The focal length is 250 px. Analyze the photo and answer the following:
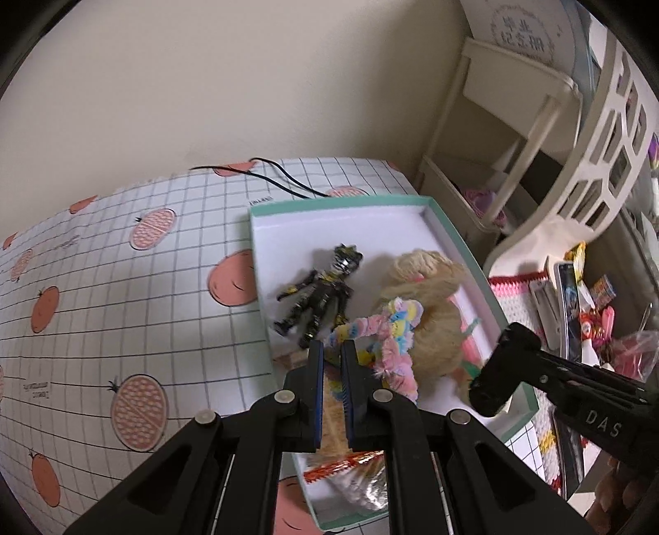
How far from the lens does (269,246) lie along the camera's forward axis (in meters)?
0.26

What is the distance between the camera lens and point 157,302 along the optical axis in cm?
20.6

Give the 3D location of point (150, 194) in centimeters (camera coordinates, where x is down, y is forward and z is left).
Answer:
(-12.9, 28.6, 25.8)

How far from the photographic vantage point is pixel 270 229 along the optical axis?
0.27m

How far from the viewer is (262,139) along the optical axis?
35.9 centimetres

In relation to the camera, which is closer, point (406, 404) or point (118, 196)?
point (406, 404)

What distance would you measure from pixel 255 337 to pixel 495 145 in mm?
641

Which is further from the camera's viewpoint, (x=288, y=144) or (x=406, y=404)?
(x=288, y=144)

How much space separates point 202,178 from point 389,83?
1.109ft

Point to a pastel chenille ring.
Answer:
(387,329)

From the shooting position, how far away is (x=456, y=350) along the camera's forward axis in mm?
160

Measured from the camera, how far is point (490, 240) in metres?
0.34

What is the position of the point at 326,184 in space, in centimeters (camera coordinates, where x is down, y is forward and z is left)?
(-14.1, 34.1, 0.3)

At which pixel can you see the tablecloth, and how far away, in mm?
(124, 288), 206 mm

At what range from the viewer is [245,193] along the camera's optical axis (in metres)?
0.31

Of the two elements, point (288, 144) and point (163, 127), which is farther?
point (288, 144)

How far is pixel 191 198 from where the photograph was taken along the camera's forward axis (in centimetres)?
29.2

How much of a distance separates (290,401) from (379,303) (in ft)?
0.46

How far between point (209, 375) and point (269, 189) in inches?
9.66
